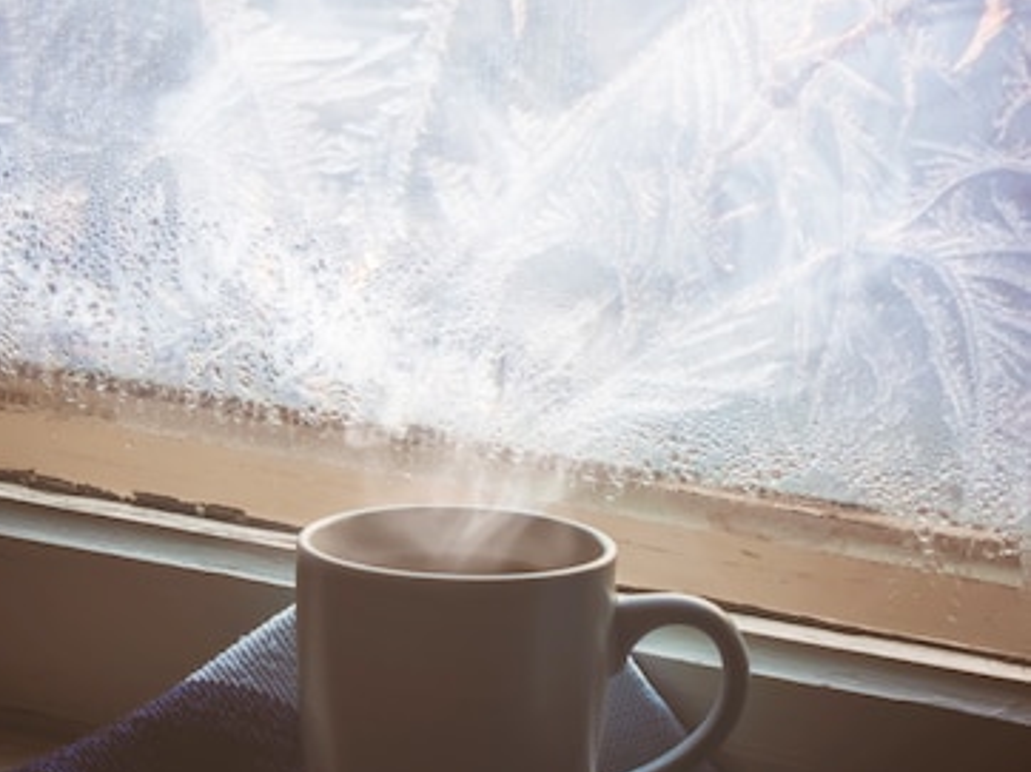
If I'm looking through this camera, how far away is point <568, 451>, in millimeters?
804 mm
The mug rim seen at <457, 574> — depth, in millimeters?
710 mm
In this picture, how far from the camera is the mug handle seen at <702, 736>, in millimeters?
703 mm
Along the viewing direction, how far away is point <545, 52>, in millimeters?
801 mm
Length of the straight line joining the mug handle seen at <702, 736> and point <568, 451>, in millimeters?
126 mm
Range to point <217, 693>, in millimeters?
754 mm
